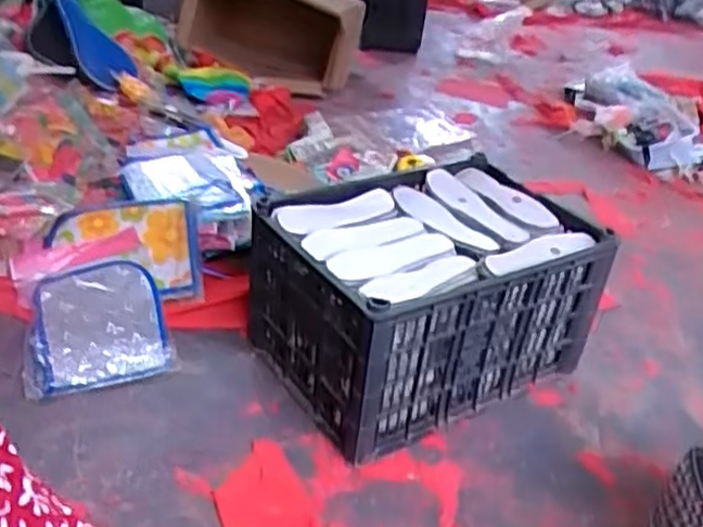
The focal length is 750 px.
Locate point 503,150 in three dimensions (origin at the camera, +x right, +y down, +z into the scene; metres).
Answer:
(0.432, -0.321, 2.125)

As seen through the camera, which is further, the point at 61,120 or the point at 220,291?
the point at 61,120

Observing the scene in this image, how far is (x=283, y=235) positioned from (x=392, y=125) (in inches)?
53.05

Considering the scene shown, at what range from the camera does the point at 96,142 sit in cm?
181.5

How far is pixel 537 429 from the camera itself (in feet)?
3.927

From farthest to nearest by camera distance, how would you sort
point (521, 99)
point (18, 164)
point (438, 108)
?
point (521, 99) > point (438, 108) > point (18, 164)

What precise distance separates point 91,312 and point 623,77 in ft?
5.442

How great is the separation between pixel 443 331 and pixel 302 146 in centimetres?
113.5

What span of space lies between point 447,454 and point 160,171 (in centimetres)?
100.4

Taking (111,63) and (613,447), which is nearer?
(613,447)

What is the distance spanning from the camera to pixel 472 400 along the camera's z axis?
3.986ft

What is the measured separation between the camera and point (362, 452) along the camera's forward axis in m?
1.101

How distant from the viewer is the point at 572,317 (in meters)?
1.245

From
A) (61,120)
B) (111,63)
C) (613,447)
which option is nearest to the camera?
(613,447)

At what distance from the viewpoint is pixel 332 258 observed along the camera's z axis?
3.748ft

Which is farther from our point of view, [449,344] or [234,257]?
[234,257]

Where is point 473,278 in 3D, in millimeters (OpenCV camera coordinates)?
(179, 21, 1099)

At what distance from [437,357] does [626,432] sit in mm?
407

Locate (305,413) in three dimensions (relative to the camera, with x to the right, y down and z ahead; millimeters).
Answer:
(-75, 244, 1219)

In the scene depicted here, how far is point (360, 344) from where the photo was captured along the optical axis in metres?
1.031

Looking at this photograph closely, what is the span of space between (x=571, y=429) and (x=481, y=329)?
249mm

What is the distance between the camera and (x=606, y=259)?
3.898 feet

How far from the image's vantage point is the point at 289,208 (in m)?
1.224
